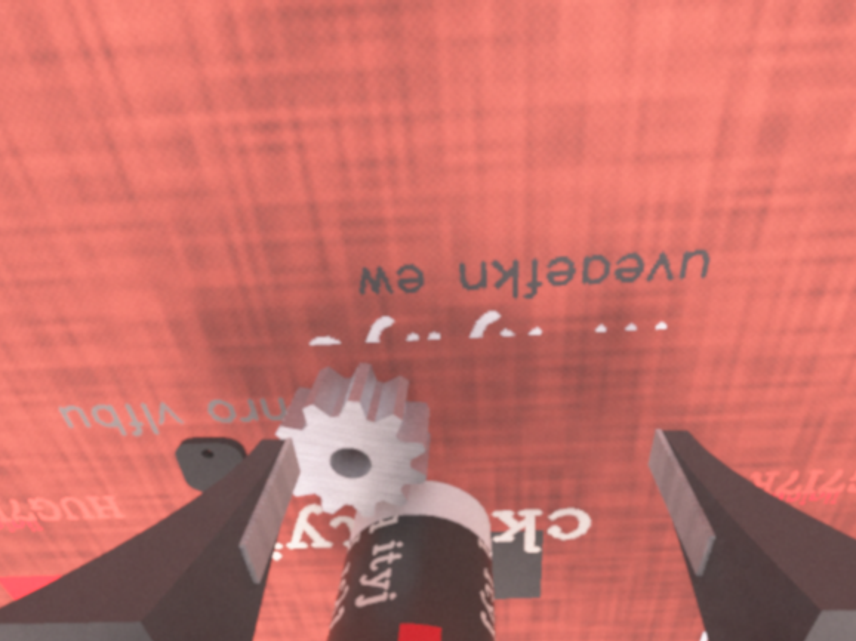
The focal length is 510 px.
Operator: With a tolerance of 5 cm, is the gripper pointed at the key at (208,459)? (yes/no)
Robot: no
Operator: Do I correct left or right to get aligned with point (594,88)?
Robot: right
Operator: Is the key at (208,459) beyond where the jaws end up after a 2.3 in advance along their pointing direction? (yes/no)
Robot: no
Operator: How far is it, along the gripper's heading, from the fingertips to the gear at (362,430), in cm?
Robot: roughly 2.1 cm
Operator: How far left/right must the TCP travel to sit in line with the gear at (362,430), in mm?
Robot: left by 30 mm
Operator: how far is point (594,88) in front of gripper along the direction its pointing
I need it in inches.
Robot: roughly 1.6 in
